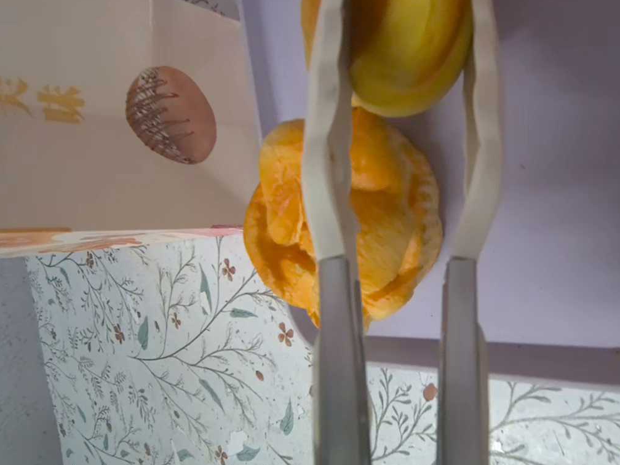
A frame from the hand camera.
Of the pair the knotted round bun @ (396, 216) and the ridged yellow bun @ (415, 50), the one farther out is the knotted round bun.
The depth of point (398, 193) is 5.9 inches.
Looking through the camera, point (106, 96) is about 8.4 inches away.
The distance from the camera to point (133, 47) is 8.6 inches.
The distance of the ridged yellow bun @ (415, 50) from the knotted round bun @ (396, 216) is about 2.2 inches.
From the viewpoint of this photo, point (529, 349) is 5.7 inches away.
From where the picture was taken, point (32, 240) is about 8.3 inches away.
